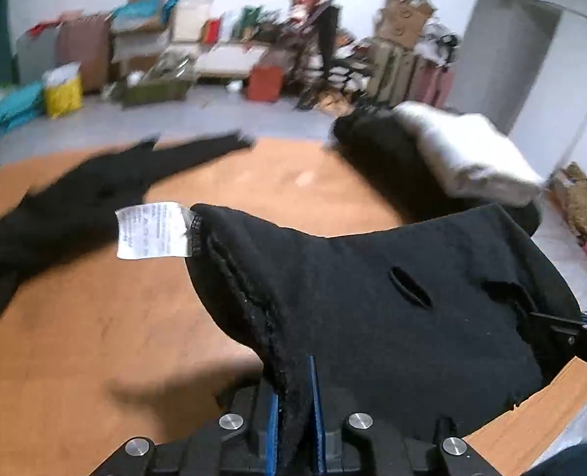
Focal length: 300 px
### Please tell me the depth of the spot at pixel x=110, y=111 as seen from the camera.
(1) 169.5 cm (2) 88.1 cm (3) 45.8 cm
(1)

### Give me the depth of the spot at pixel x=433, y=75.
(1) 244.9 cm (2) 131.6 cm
(1)

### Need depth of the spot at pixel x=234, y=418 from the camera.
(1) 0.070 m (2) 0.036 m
(1)

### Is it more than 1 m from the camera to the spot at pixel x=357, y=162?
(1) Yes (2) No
(2)

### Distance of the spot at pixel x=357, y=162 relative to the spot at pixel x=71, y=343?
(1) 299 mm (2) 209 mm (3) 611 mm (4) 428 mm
(3)

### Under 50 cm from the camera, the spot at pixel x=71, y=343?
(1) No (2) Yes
(2)

